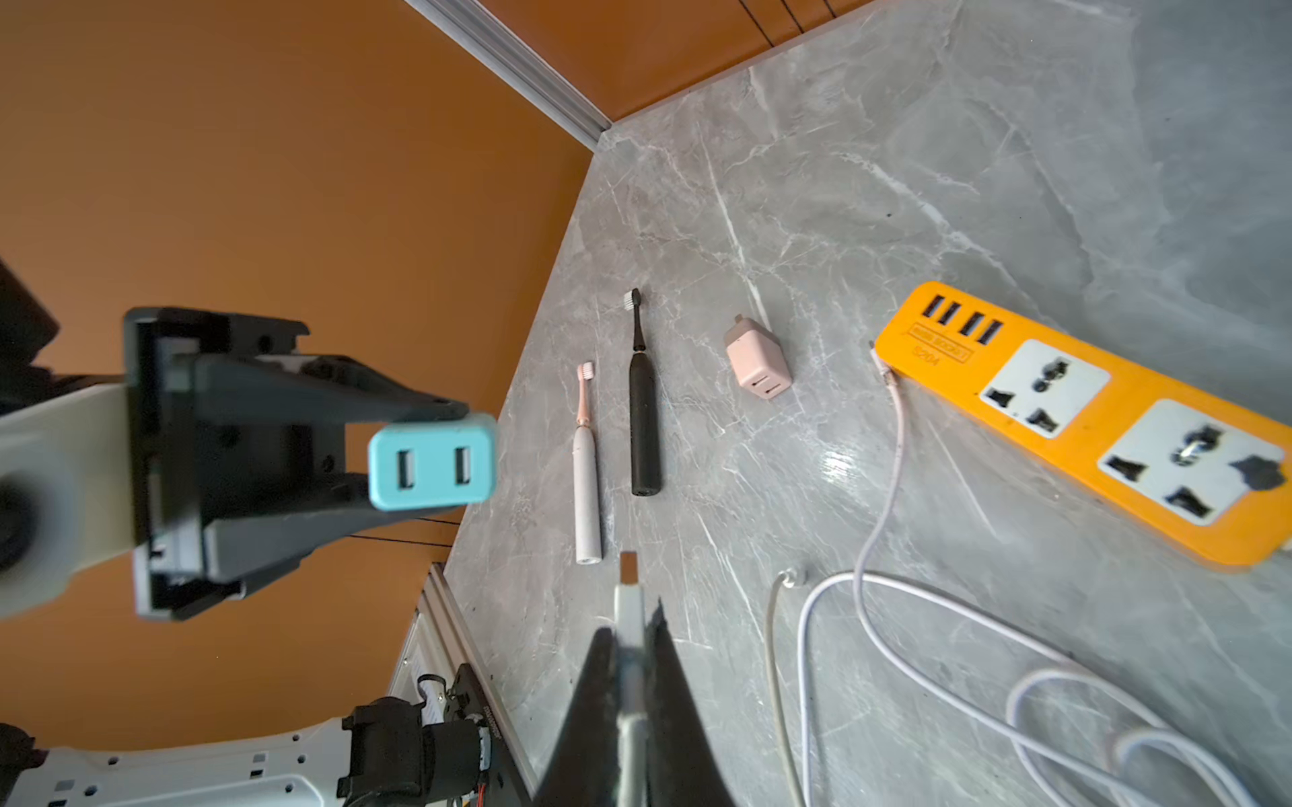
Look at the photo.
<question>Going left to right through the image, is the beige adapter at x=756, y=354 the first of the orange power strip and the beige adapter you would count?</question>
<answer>yes</answer>
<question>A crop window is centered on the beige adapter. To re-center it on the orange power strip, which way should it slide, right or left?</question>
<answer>right</answer>
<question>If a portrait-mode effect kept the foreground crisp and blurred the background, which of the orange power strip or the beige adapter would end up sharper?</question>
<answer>the orange power strip</answer>
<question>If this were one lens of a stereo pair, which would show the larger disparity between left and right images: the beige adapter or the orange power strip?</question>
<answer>the orange power strip</answer>
